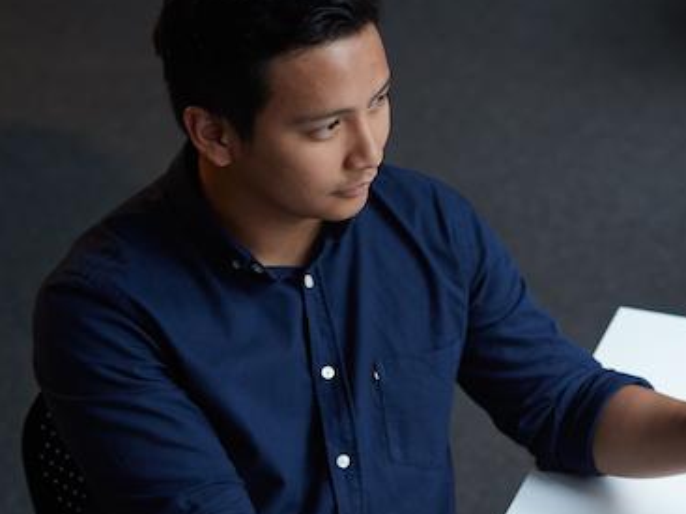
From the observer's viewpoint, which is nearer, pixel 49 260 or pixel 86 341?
pixel 86 341

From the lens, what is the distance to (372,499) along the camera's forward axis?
62.1 inches

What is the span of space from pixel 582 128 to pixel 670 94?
8.5 inches

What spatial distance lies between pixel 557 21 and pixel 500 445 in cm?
149

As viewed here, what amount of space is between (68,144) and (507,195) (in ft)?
3.18

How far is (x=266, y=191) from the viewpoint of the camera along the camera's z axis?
1396 mm

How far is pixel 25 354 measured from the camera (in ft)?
9.78

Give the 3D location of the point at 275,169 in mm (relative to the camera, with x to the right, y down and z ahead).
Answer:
(-54, -71, 1361)

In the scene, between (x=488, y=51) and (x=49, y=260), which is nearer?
(x=49, y=260)

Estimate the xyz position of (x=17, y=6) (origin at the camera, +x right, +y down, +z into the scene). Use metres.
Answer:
(-0.81, -0.62, 4.19)

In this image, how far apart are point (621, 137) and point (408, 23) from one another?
0.73 meters

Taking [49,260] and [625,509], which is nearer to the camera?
[625,509]

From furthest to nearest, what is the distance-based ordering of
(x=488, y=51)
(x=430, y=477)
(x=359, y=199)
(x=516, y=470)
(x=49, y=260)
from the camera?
(x=488, y=51) > (x=49, y=260) > (x=516, y=470) > (x=430, y=477) > (x=359, y=199)

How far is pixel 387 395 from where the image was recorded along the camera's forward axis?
5.12 ft

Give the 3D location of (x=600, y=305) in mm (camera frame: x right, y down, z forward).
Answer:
(450, 85, 2938)

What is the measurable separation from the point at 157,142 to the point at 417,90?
1.88 ft

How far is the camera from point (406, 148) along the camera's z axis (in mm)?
3466

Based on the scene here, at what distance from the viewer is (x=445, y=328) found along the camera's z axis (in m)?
1.56

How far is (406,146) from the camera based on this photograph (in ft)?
11.4

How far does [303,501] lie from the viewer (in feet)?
5.12

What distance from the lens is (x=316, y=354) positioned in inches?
59.3

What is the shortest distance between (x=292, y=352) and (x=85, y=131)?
2.23 m

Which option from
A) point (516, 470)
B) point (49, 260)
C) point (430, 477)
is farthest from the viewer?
point (49, 260)
